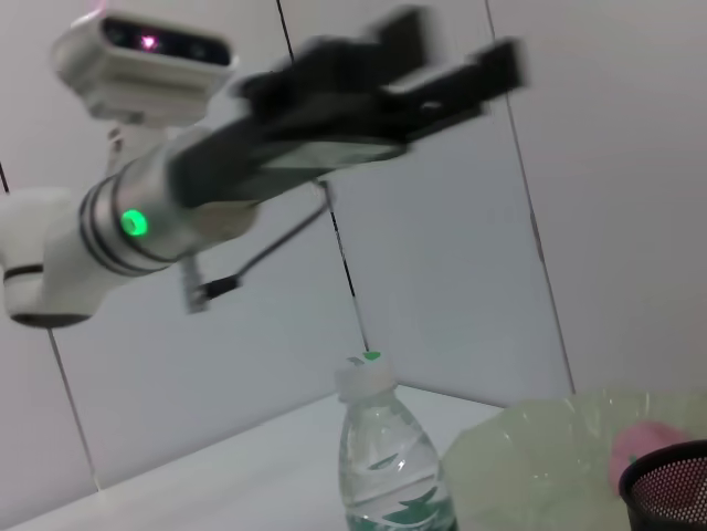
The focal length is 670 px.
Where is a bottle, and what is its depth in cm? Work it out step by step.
Pixel: (391, 478)
Edges: (339, 457), (428, 437)
Size in the image = √((428 - 339)² + (457 - 437)²) = 91 px
Actual size ≈ 5.0 cm
Distance from the camera = focal length · actual size / size in the image = 670 · 5.0 / 91 = 36.8 cm
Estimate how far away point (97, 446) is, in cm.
84.7
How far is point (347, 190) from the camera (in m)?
0.93
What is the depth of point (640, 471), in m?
0.33
